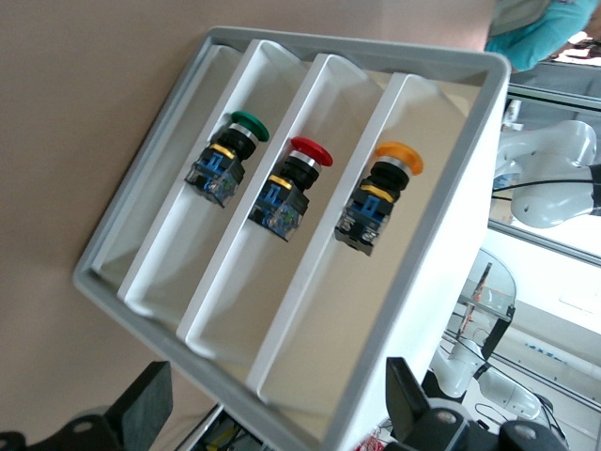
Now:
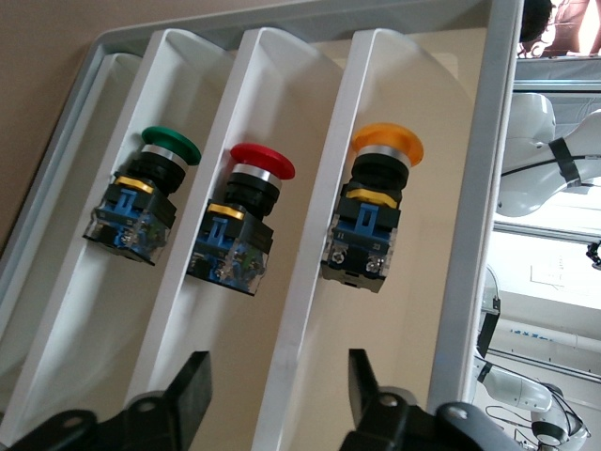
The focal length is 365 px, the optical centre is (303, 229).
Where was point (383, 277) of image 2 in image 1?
[372, 245]
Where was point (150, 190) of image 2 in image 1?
[232, 156]
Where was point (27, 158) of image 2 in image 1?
[148, 114]
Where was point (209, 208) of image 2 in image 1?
[270, 177]
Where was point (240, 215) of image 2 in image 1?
[289, 186]
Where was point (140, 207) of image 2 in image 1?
[224, 167]
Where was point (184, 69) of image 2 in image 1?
[268, 67]
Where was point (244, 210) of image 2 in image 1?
[292, 183]
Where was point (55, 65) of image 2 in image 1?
[177, 49]
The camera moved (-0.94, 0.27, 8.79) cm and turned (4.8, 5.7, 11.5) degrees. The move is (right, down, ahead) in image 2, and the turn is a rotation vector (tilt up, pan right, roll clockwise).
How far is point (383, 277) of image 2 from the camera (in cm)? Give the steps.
Same point in image 1: (372, 245)
Lens distortion: small
With the camera's turn undone = (372, 245) rotated by (-4.8, -5.7, -11.5) degrees = (340, 265)
Disparity in x = 340 - 383 = -43 px
Pixels from centre = 340 - 303 = 37 px
Depth = (focal length · move right - pixels from centre · move ahead) / disparity = (365 · (-0.94) - 37 · 8.79) / (-43) = (-343.1 - 325.23) / (-43) = -668.33 / (-43) = 15.5 cm
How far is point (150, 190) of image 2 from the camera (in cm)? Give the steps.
Same point in image 1: (232, 156)
Lens distortion: small
With the camera's turn undone = (232, 156) rotated by (-4.8, -5.7, -11.5) degrees = (184, 205)
Disparity in x = 184 - 150 = 34 px
Pixels from centre = 184 - 303 = -119 px
Depth = (focal length · move right - pixels from centre · move ahead) / disparity = (365 · (-0.94) - (-119) · 8.79) / 34 = (-343.1 - (-1046.01)) / 34 = 702.91 / 34 = 20.7 cm
